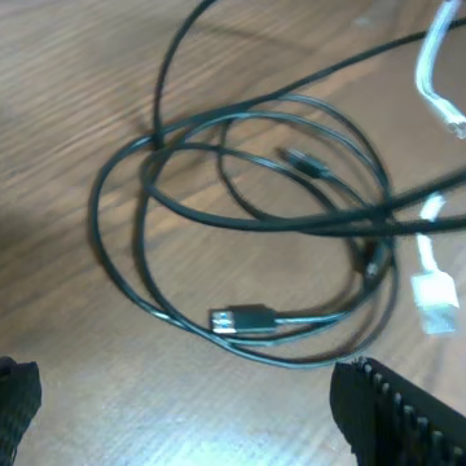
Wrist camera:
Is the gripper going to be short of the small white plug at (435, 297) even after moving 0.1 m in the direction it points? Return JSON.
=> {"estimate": true}
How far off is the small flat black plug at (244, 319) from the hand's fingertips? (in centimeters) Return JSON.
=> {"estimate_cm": 17.1}
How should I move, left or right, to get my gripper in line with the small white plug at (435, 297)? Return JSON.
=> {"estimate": "right"}
